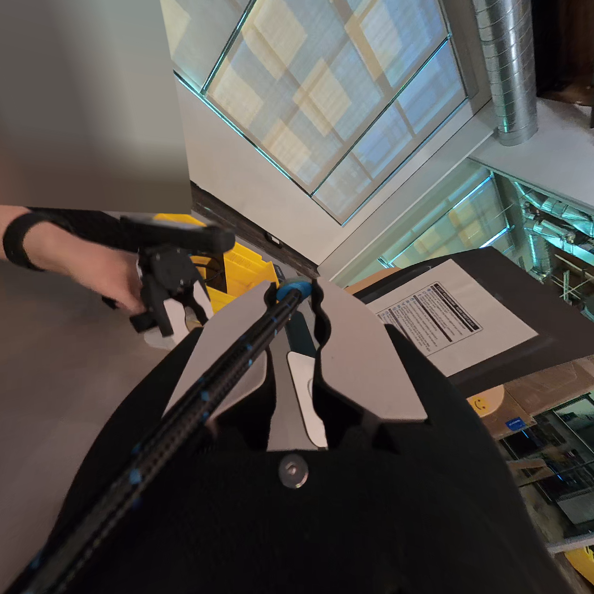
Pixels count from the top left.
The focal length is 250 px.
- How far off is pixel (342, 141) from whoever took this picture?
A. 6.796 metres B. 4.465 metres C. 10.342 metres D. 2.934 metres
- D
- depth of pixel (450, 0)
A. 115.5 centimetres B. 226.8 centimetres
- B
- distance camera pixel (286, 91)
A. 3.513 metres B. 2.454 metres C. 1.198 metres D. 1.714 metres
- B
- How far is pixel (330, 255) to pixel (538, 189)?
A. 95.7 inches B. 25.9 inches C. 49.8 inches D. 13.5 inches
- A
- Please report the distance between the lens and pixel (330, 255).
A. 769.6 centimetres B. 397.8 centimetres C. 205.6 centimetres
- B
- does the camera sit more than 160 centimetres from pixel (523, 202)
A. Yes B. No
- A
